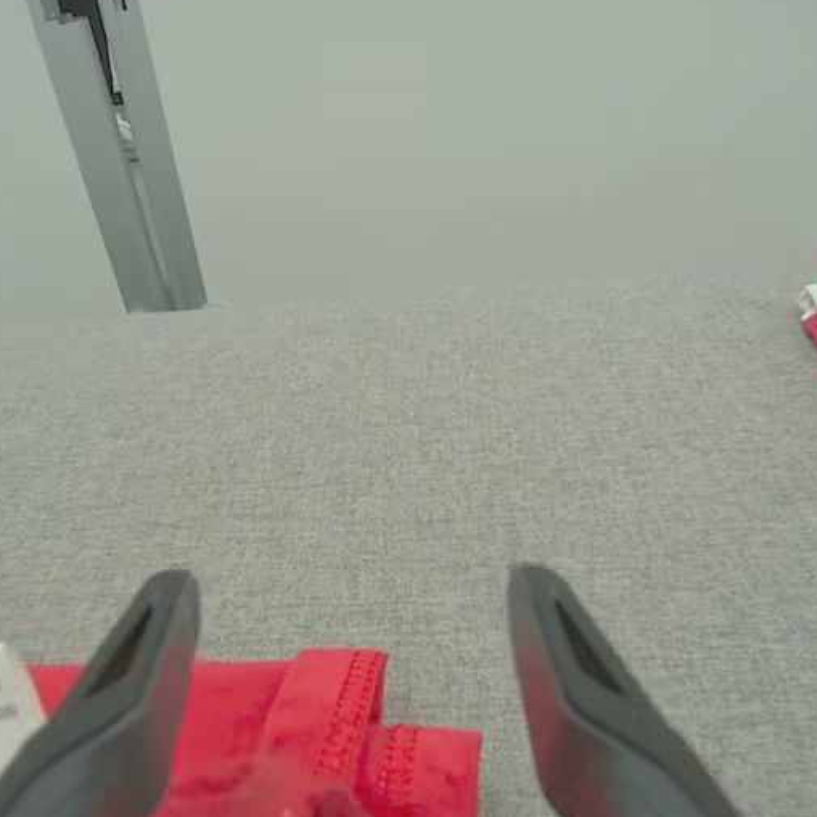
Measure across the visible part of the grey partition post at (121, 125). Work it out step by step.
True size ≈ 8.0 cm
Edge pixels: (69, 138), (164, 116)
Size in pixels = √((164 − 69)² + (138 − 116)²) = 98 px
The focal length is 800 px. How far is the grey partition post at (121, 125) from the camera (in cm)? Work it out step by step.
Depth = focal length × true size / size in pixels = 800 × 8.0 / 98 = 65.3 cm
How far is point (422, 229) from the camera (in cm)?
65.3
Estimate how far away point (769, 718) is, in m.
0.175
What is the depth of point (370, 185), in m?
0.635
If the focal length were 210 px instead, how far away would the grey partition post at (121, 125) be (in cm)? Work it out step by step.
Depth = focal length × true size / size in pixels = 210 × 8.0 / 98 = 17.1 cm
